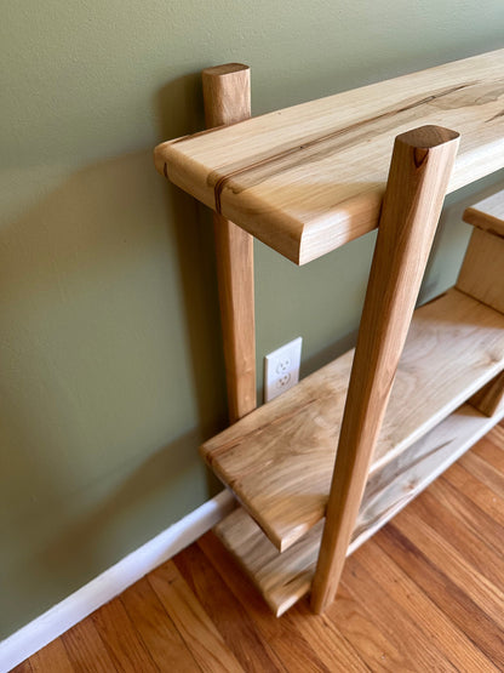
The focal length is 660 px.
**Question:** Planning a pinch grasp: is the outlet cover plate located at (281, 369) narrower than the 4 cm finger gap? (Y/N)
**Answer:** N

**Question:** Which object is bigger overall: the outlet cover plate located at (281, 369) or the rounded post top located at (428, 136)?
**Answer:** outlet cover plate

**Question:** Estimate the true distance between the rounded post top located at (428, 136) and the outlet cover plate located at (281, 369). Give it in cm. Digits only.
**Answer:** 60.8

**Question:** camera to the rounded post top located at (428, 136) distance pls
Give it in cm. Digits only.
**Answer:** 52.9

